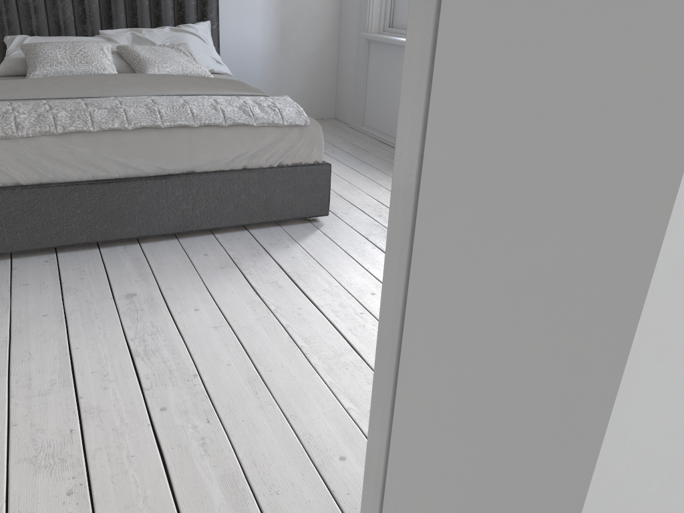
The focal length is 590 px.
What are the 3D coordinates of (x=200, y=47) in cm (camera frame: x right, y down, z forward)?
(-100, -146, 418)

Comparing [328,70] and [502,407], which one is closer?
[502,407]

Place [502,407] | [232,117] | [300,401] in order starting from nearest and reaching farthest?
[502,407] < [300,401] < [232,117]

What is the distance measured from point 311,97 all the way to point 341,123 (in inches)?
15.1

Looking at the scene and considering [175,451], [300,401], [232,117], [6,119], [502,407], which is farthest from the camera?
[232,117]

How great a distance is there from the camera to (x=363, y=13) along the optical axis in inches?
195

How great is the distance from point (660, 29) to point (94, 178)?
2.56 metres

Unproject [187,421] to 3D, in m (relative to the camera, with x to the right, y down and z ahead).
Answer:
(-0.43, 0.46, 1.65)

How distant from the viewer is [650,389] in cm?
37

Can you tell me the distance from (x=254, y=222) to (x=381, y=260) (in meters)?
0.68

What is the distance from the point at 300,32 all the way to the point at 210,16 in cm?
108

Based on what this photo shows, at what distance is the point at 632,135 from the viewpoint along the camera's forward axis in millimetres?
321

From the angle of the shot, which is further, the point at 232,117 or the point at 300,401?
the point at 232,117

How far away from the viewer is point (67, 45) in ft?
11.7

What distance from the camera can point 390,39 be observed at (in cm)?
451

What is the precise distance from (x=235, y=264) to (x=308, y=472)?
4.20 feet

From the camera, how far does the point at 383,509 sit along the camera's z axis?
66cm

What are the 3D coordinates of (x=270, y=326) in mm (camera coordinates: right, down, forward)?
(-256, 259, 2135)

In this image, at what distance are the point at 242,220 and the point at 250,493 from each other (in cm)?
168

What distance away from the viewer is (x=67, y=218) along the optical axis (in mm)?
2535

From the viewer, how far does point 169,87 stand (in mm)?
3263

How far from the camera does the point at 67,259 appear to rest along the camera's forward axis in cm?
255
